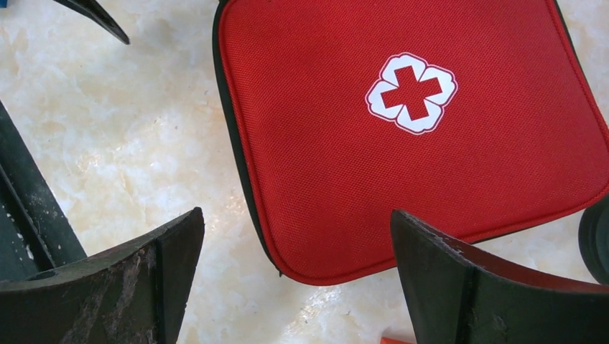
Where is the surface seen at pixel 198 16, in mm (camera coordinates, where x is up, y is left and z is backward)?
(166, 112, -324)

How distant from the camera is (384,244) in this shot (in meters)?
0.20

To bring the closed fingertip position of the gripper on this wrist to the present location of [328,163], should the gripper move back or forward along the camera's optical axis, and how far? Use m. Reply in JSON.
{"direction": "forward", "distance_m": 0.063}

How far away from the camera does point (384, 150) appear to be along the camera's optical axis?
0.21 metres

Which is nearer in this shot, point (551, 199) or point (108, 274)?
point (108, 274)

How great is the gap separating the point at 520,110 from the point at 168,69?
315mm

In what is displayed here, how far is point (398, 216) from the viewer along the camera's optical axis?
0.455 feet

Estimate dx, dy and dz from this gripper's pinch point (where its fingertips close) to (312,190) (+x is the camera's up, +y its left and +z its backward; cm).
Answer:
(1.0, -0.9, -5.9)

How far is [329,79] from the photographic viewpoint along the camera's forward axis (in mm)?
220

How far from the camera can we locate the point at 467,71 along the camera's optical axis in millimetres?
222

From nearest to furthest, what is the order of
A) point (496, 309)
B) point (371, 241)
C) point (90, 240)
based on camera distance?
point (496, 309)
point (371, 241)
point (90, 240)

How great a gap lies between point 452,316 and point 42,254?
14.10 inches

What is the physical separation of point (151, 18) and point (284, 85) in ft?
0.68

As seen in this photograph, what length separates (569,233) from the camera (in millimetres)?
305

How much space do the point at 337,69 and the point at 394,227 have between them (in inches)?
5.03

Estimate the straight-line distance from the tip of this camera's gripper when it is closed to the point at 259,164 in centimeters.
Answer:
7.2

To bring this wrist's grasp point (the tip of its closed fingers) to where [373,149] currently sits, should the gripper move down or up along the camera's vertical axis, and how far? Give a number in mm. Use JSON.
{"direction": "up", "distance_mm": 37}

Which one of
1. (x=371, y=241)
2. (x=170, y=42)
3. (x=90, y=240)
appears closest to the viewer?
(x=371, y=241)

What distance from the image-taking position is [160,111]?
1.018ft

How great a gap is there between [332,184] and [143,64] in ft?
0.80

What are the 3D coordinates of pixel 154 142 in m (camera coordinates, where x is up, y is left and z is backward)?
(0.031, 0.149, -0.306)

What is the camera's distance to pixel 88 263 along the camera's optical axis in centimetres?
8.4

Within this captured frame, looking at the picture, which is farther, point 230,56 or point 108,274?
point 230,56

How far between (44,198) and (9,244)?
0.05 m

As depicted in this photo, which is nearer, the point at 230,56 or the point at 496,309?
the point at 496,309

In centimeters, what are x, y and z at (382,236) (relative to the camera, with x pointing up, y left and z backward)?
(-4.1, -5.1, -20.5)

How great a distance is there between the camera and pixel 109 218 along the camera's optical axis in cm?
29.6
